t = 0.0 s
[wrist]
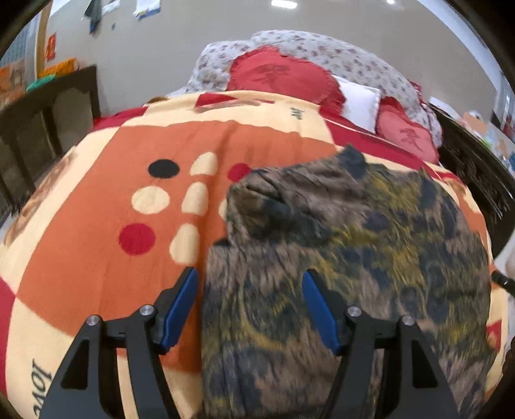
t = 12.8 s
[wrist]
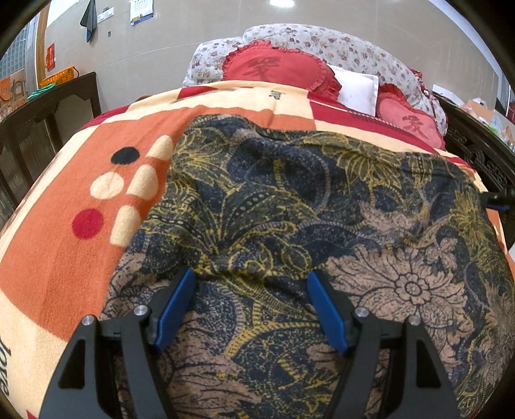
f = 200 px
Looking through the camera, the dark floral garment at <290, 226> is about 0.120m away.
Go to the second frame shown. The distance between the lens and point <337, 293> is 0.083m.
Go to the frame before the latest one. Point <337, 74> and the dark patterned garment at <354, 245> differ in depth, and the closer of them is the dark patterned garment at <354, 245>.
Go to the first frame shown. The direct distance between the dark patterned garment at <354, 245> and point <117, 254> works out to 0.196m.
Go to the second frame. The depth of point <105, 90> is 0.933m.
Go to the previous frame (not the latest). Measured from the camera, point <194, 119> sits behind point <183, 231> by 0.095m.
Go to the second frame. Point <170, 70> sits 0.880m from the camera.
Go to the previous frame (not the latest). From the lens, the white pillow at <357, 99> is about 0.563m away.
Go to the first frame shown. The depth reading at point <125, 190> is 0.161m.
